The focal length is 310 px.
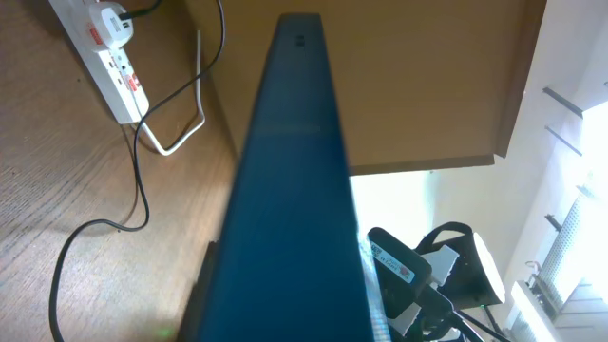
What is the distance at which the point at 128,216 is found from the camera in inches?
17.20

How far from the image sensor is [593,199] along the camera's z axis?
2.23 m

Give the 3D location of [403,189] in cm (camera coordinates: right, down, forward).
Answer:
(96.2, 17.5, 300.3)

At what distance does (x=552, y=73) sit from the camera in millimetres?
2280

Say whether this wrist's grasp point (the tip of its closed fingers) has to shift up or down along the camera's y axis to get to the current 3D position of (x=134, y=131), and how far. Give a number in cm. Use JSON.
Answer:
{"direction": "up", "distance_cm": 9.5}

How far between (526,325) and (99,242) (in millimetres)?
3952

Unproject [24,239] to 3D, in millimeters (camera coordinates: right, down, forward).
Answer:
(-266, 65, 290)

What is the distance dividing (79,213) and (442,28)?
2.536ft

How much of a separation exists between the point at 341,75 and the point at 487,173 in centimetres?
262.3

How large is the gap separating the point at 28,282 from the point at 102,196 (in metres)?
0.13

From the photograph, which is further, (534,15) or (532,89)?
(532,89)

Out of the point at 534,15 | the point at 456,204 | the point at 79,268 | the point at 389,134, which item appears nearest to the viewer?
the point at 79,268

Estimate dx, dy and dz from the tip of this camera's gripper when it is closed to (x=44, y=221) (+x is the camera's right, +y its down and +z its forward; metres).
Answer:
(-0.264, 0.018, 0.216)

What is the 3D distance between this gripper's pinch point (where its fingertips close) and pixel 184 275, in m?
0.54

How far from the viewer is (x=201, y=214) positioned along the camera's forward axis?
665 mm

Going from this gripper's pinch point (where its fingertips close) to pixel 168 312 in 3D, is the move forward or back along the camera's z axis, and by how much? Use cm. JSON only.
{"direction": "back", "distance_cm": 2.9}

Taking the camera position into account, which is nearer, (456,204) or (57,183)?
(57,183)

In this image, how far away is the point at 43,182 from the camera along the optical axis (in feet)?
1.03

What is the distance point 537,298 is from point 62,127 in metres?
3.92

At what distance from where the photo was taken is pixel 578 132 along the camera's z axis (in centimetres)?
231.7

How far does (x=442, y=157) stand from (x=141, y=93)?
0.81 meters

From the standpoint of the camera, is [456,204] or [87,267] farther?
[456,204]

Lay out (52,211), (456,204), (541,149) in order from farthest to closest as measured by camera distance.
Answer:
(456,204), (541,149), (52,211)

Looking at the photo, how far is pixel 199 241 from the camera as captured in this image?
639mm

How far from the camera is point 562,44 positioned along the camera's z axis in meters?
2.16

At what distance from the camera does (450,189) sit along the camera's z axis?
3.00 m

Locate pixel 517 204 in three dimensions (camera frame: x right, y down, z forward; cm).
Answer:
(208.6, 32.5, 299.6)
